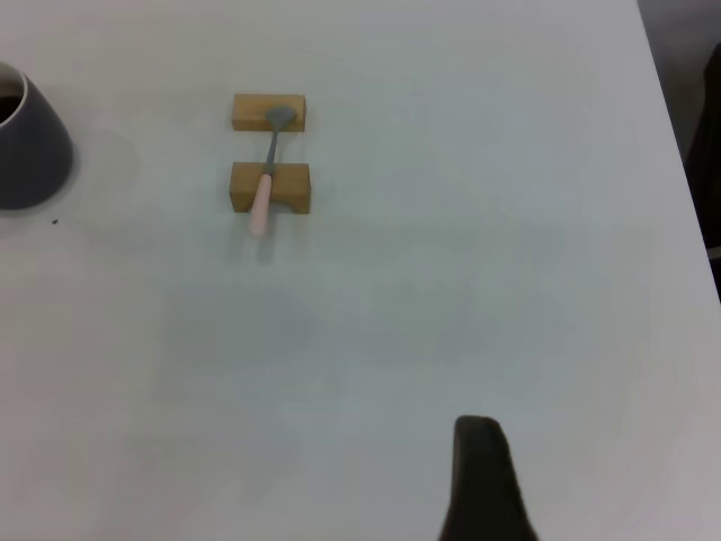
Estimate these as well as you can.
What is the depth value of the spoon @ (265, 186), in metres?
0.524 m

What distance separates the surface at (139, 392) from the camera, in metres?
0.479 m

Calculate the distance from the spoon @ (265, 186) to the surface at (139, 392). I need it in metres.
0.177 m

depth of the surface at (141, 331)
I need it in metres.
0.502 m

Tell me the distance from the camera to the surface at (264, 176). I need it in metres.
0.531 m

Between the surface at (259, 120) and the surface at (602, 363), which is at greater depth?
the surface at (259, 120)

